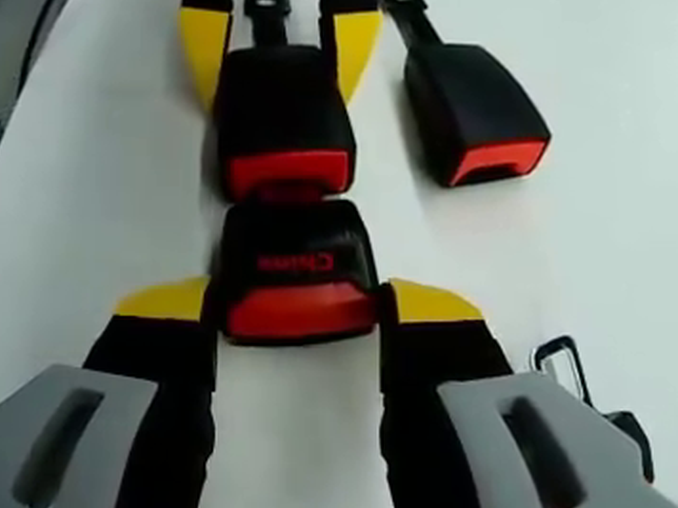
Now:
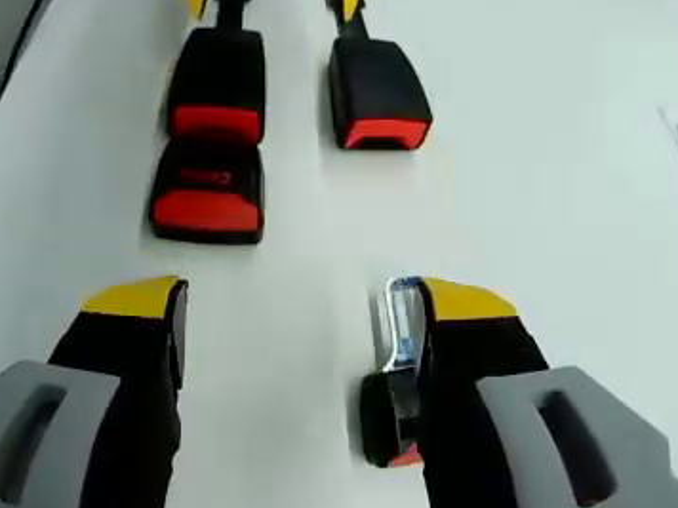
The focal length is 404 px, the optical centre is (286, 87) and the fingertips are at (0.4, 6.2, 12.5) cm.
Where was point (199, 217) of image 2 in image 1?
[291, 317]
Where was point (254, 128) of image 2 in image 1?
[338, 174]
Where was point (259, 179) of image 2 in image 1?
[368, 250]
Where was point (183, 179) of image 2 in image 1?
[265, 272]
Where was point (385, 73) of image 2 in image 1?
[484, 87]
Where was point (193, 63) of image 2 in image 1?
[237, 97]
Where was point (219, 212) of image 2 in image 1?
[324, 307]
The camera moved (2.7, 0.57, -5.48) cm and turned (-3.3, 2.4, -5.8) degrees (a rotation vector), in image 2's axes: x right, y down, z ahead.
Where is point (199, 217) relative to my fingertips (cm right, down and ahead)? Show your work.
Match in image 1: (291, 317)
Lens distortion: too large to triangulate
Depth by eye ≈ 16.4 cm
Right of the camera ≈ -3.8 cm
Down from the camera ≈ 5.6 cm
From the fingertips = (right, down, depth) - fingertips = (-3.8, 5.6, 16.4) - (0.4, 6.2, 12.5) = (-4.2, -0.6, 3.9) cm
Between the fingers? no
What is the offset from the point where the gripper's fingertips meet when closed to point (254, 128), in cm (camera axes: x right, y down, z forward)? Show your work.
Match in image 1: (338, 174)
Lens distortion: small
Corrected for the turn = (338, 174) rotated by (3.3, -2.4, 5.8) degrees = (313, 154)
Shift in x = 313 - 254 = 59 px
Pixels from centre = 313 - 286 = 27 px
Depth = (focal length * move right - pixels from centre * move ahead) / shift = (404 * 2.7 - 27 * (-5.48)) / 59 = (1090.8 - (-147.96)) / 59 = 1238.76 / 59 = 21.0 cm
Right of the camera = (x - centre x) * depth / focal length = (254 - 286) * 21.0 / 404 = -1.7 cm
Down from the camera = (y - centre y) * depth / focal length = (128 - 87) * 21.0 / 404 = 2.1 cm
From the fingertips = (right, down, depth) - fingertips = (-1.7, 2.1, 21.0) - (0.4, 6.2, 12.5) = (-2.1, -4.1, 8.5) cm
Between the fingers? no
